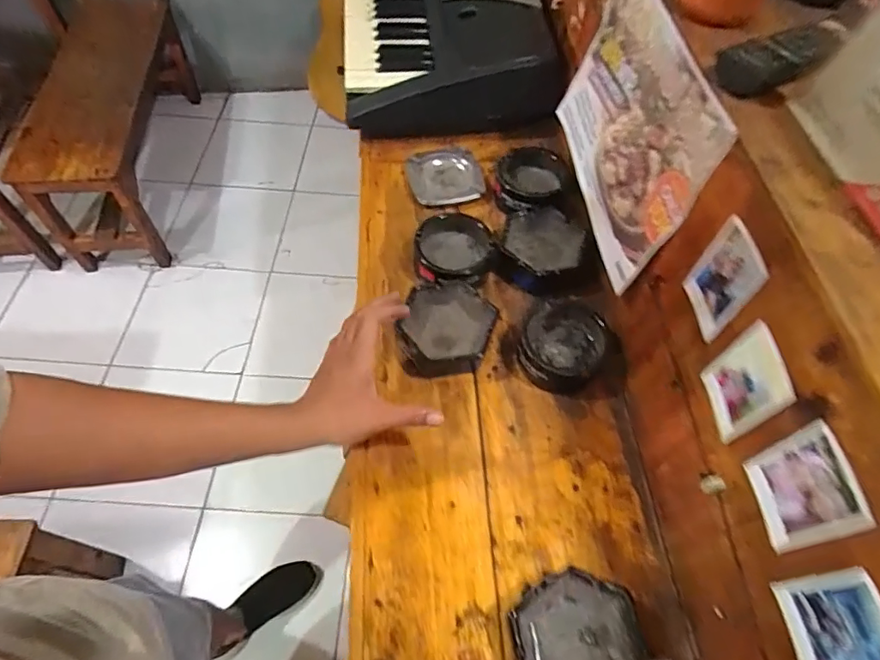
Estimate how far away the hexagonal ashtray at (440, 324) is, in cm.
62.4
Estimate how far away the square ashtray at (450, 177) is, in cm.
77.5
